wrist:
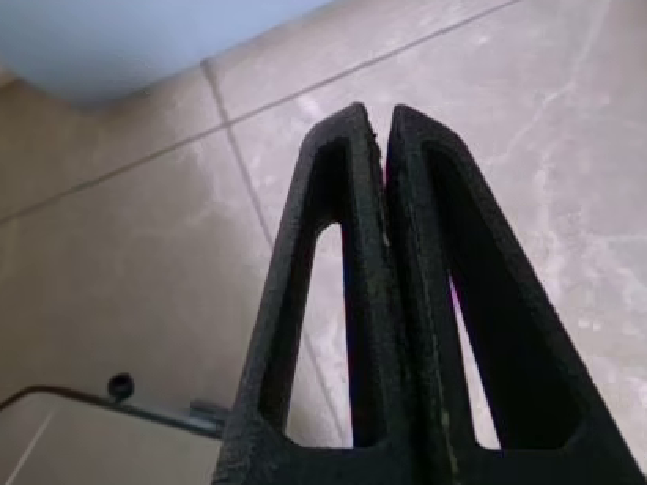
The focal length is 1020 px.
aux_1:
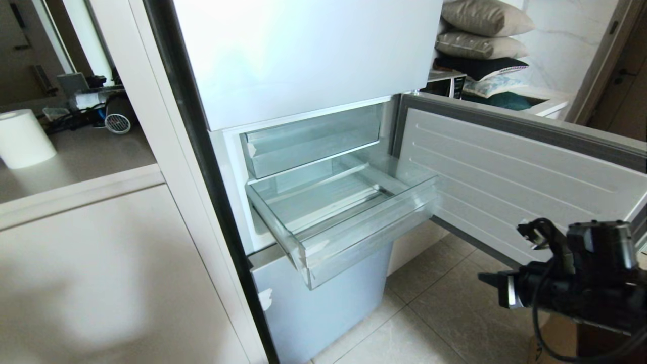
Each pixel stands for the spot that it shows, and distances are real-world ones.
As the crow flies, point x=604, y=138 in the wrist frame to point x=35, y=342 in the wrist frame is 65 cm.
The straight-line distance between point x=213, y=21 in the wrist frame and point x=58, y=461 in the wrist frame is 44 cm.
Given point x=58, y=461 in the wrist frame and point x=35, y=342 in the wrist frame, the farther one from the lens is point x=35, y=342 in the wrist frame.
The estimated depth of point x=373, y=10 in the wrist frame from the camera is 110 cm.
